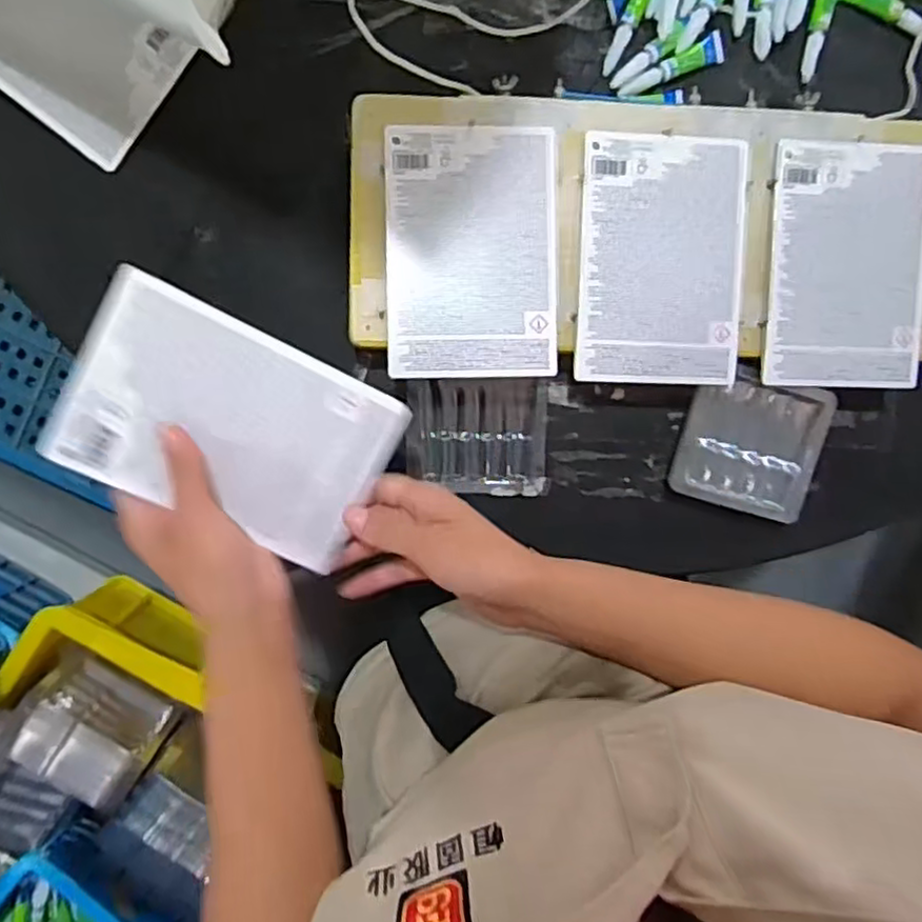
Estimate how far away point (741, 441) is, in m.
0.525
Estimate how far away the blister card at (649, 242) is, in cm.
49.6
